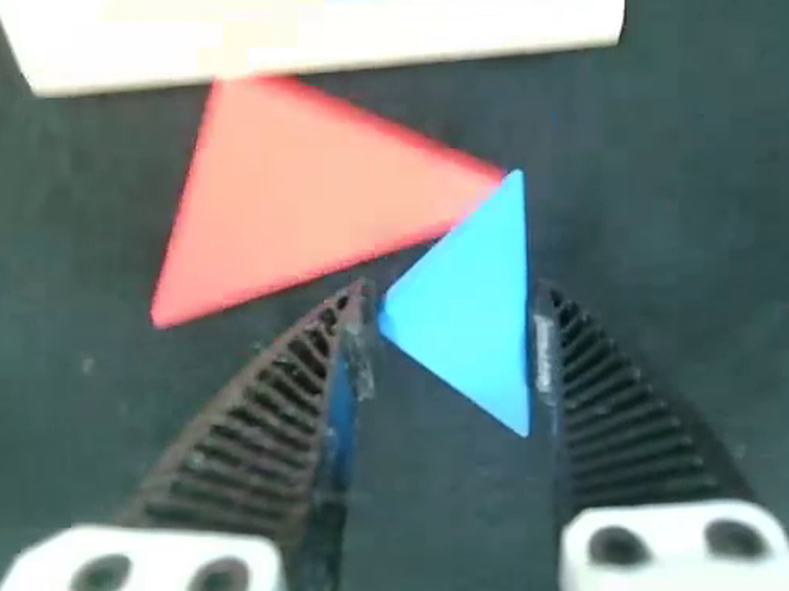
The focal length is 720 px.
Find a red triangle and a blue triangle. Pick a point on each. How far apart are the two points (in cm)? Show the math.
Red triangle: pixel (305, 185), depth ≈ 16.6 cm
Blue triangle: pixel (453, 312), depth ≈ 15.4 cm
Gap in the image plane ≈ 4.4 cm
Depth gap = 16.6 − 15.4 = 1.2 cm
Total distance = √(gap in the image plane² + depth gap²) = √(4.4² + 1.2²) = 4.6 cm
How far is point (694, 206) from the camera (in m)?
0.185
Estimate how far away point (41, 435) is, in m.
0.203
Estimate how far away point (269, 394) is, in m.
0.101
